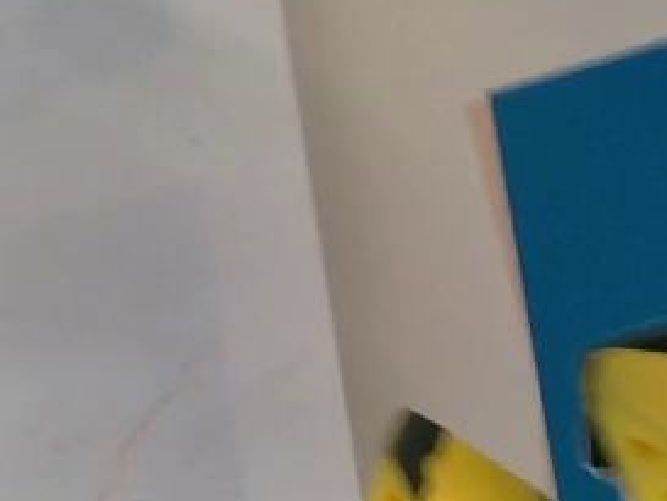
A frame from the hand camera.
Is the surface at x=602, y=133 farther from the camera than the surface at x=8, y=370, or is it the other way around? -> The surface at x=602, y=133
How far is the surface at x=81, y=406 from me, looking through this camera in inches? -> About 16.6 inches
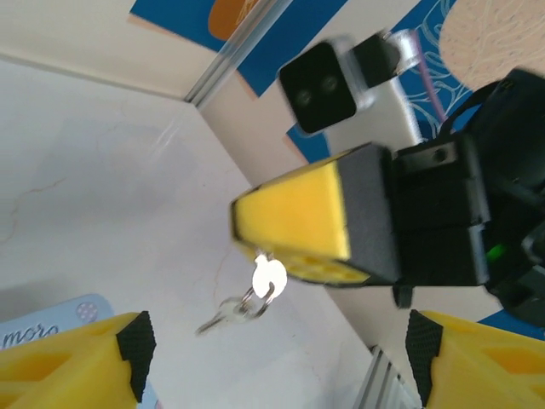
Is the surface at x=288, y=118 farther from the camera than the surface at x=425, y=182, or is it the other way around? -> The surface at x=288, y=118
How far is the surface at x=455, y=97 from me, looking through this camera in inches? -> About 24.2 inches
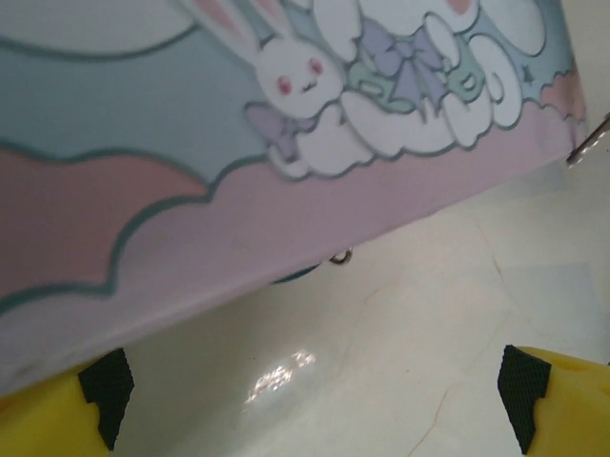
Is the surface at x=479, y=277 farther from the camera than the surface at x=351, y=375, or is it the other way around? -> The surface at x=479, y=277
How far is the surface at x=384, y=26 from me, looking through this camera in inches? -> About 2.5 inches
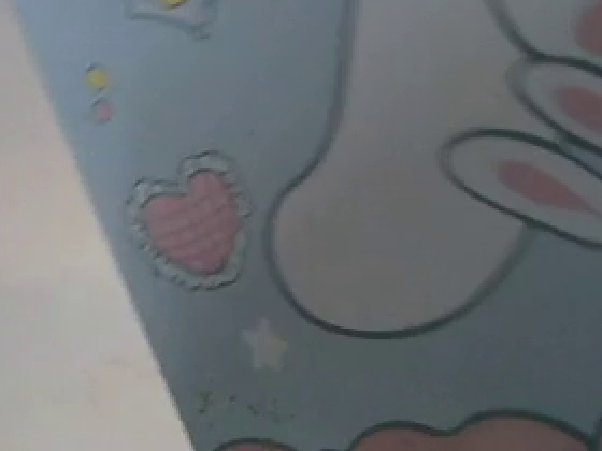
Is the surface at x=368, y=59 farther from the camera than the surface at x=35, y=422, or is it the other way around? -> The surface at x=35, y=422
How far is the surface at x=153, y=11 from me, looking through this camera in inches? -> About 3.9 inches
